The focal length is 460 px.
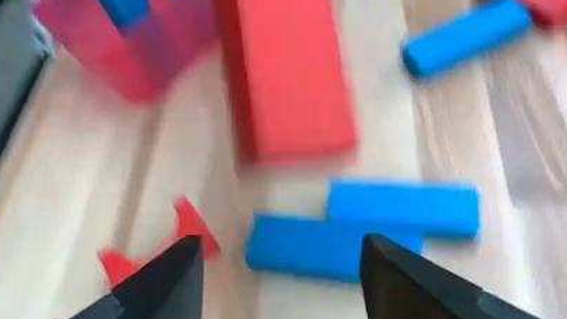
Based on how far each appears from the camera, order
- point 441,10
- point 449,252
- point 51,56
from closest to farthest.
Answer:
point 449,252, point 441,10, point 51,56

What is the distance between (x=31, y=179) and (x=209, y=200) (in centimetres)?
15.5

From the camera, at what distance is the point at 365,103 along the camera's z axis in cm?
30.8

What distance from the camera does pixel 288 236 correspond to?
247mm

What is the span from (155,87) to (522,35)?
0.839ft

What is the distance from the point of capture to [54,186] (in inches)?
12.83

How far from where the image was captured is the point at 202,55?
366 millimetres

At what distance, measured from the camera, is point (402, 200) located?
0.24 meters

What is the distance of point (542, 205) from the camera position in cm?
24.4

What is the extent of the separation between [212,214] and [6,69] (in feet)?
6.70

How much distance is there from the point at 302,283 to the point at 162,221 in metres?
0.10

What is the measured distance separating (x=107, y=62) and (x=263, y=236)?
172 mm

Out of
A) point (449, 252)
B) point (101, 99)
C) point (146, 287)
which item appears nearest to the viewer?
point (146, 287)

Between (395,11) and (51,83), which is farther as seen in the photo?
(51,83)

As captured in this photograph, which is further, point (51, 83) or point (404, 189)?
point (51, 83)

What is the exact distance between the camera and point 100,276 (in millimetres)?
273

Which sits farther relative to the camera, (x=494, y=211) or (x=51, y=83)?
(x=51, y=83)

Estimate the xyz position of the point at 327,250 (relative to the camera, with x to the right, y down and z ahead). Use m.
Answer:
(0.022, 0.047, 0.238)

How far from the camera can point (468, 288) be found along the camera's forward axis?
78mm

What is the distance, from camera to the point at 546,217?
0.24 m

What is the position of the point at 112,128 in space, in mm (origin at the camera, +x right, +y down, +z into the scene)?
(-134, -24, 347)

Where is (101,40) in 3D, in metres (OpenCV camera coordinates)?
(-0.168, -0.110, 0.408)

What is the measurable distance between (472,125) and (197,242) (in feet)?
0.74
